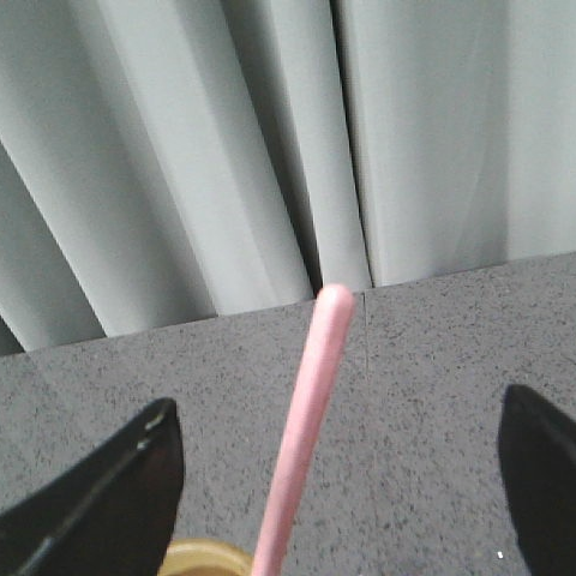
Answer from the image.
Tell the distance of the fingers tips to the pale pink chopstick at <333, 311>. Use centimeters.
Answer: 3.0
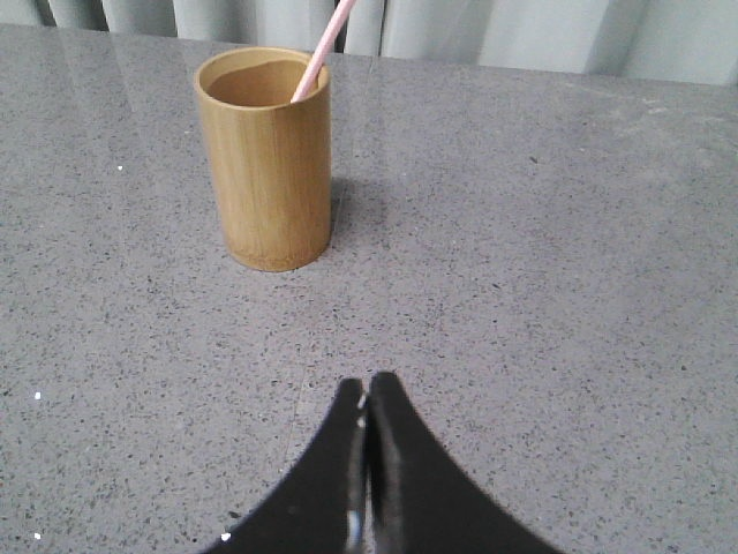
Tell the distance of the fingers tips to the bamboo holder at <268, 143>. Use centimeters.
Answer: 24.1
